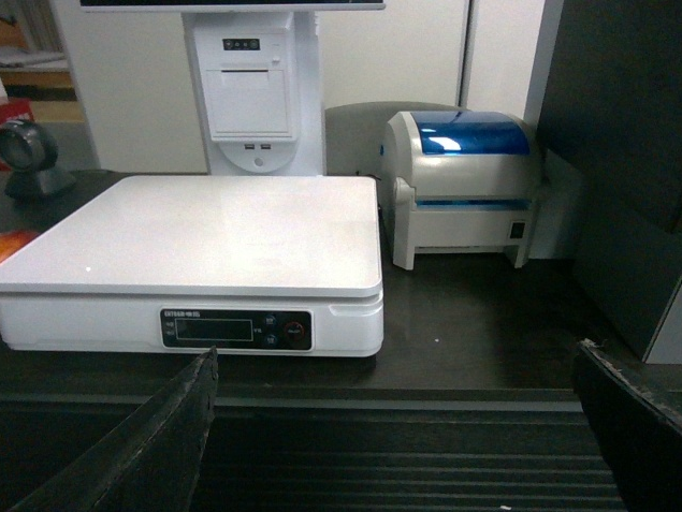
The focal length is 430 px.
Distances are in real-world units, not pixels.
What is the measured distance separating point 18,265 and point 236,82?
343 mm

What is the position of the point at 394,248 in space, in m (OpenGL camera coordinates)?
(0.069, 0.009, -0.552)

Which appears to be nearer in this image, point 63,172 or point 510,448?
point 510,448

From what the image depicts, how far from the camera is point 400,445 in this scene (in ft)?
1.35

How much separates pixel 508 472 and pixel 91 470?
45.6 cm

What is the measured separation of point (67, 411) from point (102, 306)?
0.364 ft

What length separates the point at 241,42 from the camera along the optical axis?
1.852ft

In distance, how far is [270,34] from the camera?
0.56 m

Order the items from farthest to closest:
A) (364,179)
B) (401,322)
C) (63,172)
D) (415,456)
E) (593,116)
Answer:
(63,172), (364,179), (401,322), (415,456), (593,116)

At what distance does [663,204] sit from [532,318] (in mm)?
201

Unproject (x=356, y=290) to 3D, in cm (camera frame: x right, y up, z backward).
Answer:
(1.3, -2.9, -36.2)

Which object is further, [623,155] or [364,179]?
[364,179]

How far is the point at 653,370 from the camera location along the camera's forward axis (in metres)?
0.39

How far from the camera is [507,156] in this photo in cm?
49.1

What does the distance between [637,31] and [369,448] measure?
0.41 meters

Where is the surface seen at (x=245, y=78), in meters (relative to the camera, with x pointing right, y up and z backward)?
(-0.127, 0.237, -0.585)

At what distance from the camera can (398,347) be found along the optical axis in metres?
0.43

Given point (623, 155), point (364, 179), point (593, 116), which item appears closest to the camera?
point (623, 155)

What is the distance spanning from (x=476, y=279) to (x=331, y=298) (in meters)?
0.24

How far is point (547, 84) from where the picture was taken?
0.49 m

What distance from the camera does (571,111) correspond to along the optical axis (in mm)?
427

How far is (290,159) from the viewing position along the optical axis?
66.4 cm

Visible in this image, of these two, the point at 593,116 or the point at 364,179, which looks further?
the point at 364,179
